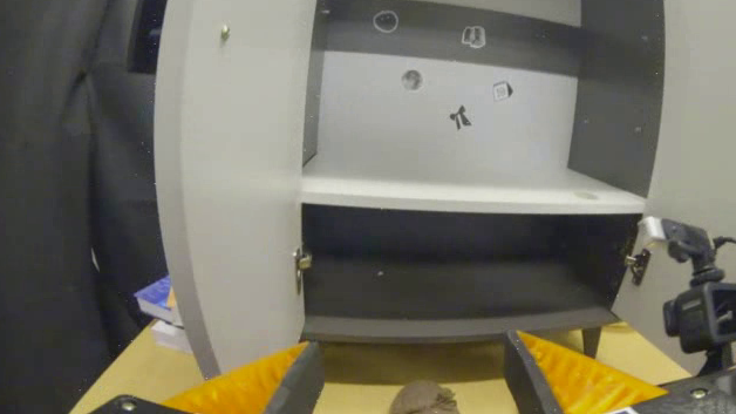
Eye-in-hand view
### please estimate depth for point (605, 219)
Report lengths in centimeters. Leave out the unit.
53.3

### Of point (237, 151) and point (641, 4), which sits deeper in the scene?
point (641, 4)

### Work out which of point (490, 384) and point (283, 133) is closer to the camera.
point (283, 133)

### Please verify whether the lens is less than 150 cm from point (535, 164). Reply YES or NO.
YES

### Check whether the distance from the camera to point (452, 282) exceeds 100 cm. Reply YES or NO.
NO

### Find the distance between point (641, 4) and point (452, 282). Report lengths in centimeters. Leave out the unit.
61.9

### what's the real distance point (605, 219) to point (535, 164)
Report lengths in centimeters. Leave out the unit.
19.4

### what's the real distance point (283, 133) to point (237, 151)
Report lengths in centimeters. Leave out the unit.
11.2

